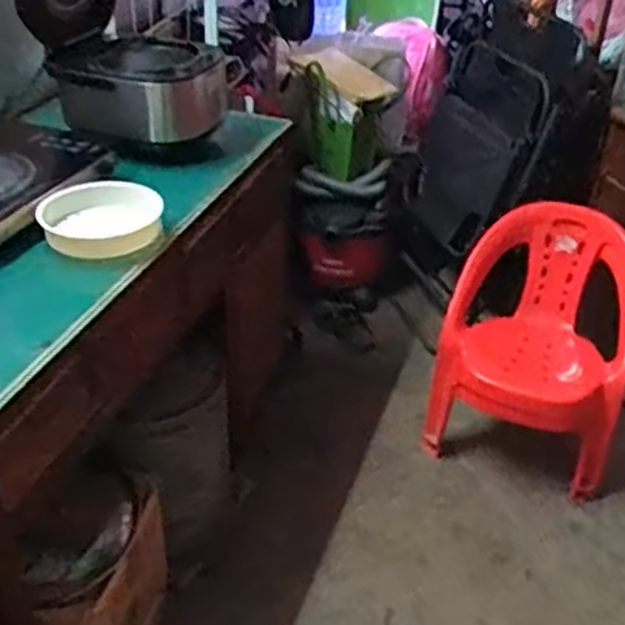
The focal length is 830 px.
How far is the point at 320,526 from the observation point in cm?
215.2

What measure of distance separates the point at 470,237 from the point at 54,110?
1206 millimetres

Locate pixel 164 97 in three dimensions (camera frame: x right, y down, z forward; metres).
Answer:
(-0.305, -0.445, 1.711)

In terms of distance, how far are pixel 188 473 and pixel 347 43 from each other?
1550 mm

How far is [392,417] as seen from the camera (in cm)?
238.9

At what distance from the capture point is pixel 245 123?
1.949 m

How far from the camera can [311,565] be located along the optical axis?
2033 mm

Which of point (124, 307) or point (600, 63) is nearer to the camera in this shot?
point (124, 307)

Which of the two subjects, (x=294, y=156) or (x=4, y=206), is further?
(x=294, y=156)

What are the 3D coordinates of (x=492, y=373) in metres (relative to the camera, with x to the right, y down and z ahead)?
(0.480, 0.161, 2.183)

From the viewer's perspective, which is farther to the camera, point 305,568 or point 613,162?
point 613,162

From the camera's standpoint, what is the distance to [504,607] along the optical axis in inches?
75.62

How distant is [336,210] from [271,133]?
3.031ft

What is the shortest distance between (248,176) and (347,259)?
1.115 m

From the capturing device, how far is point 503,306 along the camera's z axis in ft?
8.564

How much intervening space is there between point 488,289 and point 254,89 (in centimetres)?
99.5

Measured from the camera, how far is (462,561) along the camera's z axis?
2.024 m

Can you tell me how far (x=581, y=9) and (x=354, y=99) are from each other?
761 mm

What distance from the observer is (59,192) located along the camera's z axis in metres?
1.502

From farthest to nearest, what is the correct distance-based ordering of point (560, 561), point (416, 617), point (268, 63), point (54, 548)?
point (268, 63) > point (560, 561) > point (416, 617) > point (54, 548)

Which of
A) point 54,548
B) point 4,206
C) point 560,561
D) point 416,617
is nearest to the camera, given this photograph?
point 4,206

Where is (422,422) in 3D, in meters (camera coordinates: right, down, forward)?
(0.319, 0.319, 2.389)

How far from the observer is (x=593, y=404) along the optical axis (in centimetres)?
210.1
